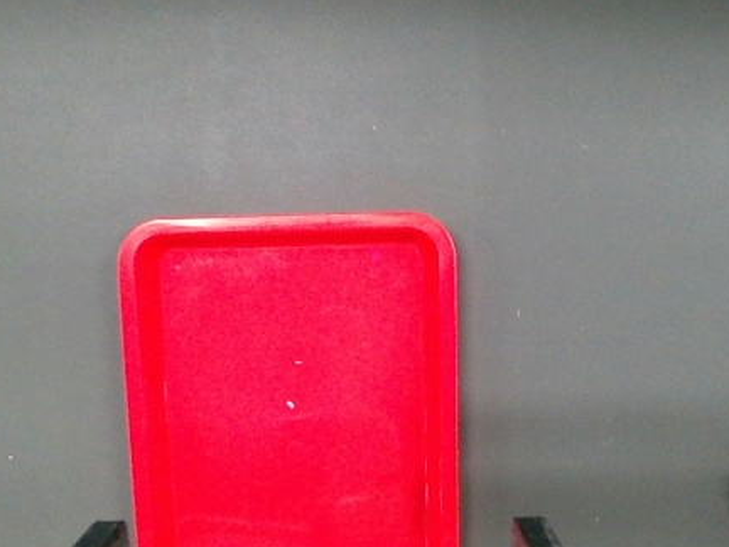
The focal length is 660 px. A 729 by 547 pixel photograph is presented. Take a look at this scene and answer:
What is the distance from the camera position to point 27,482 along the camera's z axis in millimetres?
555

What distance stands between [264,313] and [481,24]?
11.29 inches

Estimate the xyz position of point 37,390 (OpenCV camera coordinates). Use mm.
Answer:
(-279, 100, 550)

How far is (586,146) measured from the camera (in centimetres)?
52.4

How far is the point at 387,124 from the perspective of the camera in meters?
0.529

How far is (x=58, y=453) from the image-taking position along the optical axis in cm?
55.3

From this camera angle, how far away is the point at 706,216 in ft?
1.718

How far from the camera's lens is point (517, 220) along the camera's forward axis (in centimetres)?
52.9

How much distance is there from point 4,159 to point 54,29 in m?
0.113

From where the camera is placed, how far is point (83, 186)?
54.0cm

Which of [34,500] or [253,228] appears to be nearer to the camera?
[253,228]

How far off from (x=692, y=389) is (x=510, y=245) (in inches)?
7.59

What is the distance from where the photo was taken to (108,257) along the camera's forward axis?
542 millimetres

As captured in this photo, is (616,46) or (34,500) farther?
(34,500)

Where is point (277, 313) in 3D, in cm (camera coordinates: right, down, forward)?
(-7.1, 3.3, 53.8)

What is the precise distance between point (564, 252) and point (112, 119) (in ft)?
1.251

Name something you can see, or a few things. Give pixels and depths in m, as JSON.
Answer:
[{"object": "red tray", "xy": [289, 407], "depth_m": 0.542}]

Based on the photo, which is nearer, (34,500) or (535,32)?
(535,32)
